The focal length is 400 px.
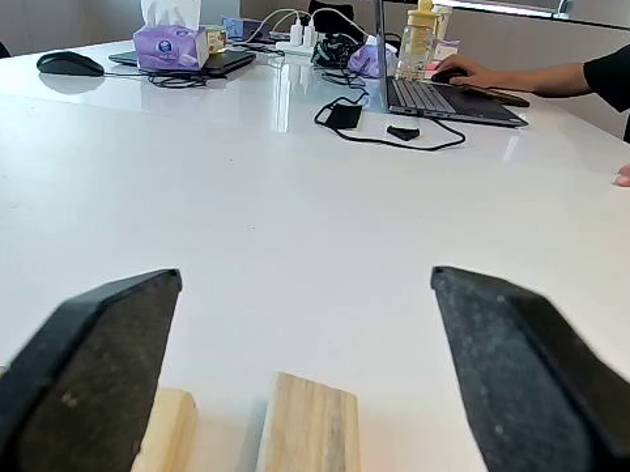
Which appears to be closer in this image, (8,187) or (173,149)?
(8,187)

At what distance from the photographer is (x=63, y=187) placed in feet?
1.08

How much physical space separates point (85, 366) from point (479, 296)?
71 millimetres

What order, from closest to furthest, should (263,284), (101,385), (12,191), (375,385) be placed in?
(101,385), (375,385), (263,284), (12,191)

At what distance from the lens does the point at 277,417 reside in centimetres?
14.5

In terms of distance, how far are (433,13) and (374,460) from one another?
975mm

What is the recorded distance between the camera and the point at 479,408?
0.251 ft

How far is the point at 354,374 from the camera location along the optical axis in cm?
19.1

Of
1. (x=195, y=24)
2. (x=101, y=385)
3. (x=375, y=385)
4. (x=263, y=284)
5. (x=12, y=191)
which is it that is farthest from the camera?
(x=195, y=24)

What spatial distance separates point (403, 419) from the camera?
172 millimetres

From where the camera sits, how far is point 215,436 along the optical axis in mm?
158

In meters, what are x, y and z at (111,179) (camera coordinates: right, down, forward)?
(-0.176, -0.048, 0.350)

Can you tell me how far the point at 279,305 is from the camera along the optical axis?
0.754 ft

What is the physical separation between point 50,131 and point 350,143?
0.34 metres

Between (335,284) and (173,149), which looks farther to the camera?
(173,149)

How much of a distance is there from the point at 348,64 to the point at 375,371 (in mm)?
937

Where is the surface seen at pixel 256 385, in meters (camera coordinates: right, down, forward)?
(-0.027, 0.069, 0.180)

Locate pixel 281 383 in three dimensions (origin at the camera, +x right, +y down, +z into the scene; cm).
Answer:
(-1.4, 6.0, 15.8)

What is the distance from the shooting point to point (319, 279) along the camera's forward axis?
0.838 ft

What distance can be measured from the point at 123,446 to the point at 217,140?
1.410ft

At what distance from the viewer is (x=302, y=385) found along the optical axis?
159 mm

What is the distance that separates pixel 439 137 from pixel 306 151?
222mm

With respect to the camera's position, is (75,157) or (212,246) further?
(75,157)
